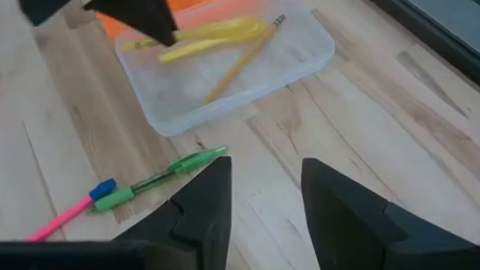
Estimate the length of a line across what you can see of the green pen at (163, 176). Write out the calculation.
Real size ≈ 13.4 cm
Opposite edges: (94, 208), (226, 147)
Size in the image = √((226 - 94)² + (208 - 147)²) = 145 px
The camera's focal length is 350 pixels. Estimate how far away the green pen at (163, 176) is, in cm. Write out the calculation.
Distance = focal length × real size / size in the image = 350 × 13.4 / 145 = 32.3 cm
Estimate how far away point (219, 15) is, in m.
0.429
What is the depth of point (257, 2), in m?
0.441
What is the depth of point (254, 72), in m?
0.401
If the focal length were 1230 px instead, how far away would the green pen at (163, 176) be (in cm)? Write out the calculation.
Distance = focal length × real size / size in the image = 1230 × 13.4 / 145 = 113.7 cm
